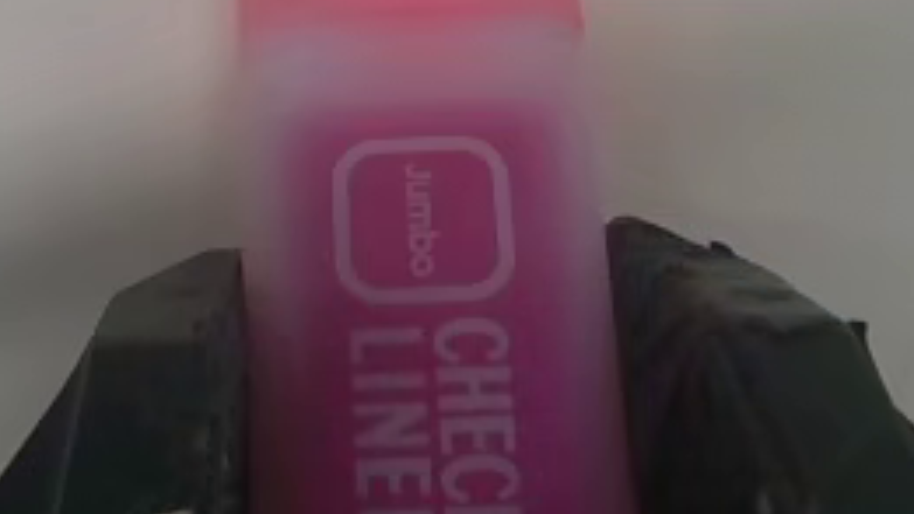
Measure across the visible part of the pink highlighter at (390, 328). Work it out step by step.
Real span ≈ 2.1 cm
Opposite edges: (258, 332), (608, 324)
Apparent span = √((608 − 258)² + (332 − 324)²) = 350 px
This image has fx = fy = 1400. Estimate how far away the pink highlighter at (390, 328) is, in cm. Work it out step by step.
Distance = focal length × real span / apparent span = 1400 × 2.1 / 350 = 8.4 cm
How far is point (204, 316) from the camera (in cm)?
8.0
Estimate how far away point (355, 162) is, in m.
0.087
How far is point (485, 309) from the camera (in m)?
0.084
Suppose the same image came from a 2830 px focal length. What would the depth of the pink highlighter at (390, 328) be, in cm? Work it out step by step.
Distance = focal length × real span / apparent span = 2830 × 2.1 / 350 = 17.0 cm
